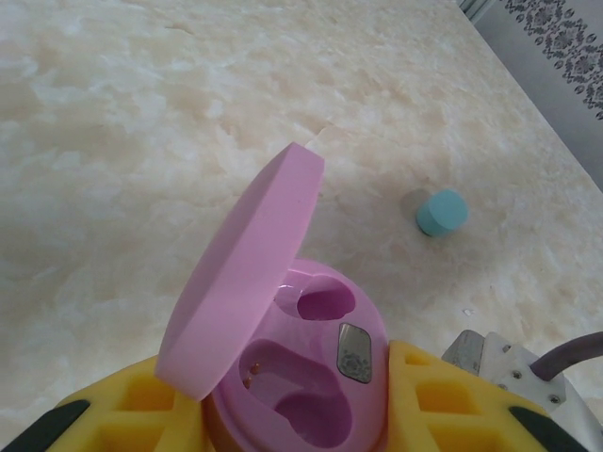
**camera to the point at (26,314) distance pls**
Around 21.5 cm

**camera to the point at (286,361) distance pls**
Around 8.0 cm

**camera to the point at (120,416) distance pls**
Around 5.9 cm

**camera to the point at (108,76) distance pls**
Around 31.2 cm

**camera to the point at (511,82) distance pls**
Around 65.4 cm

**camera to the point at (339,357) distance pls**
Around 8.1 cm

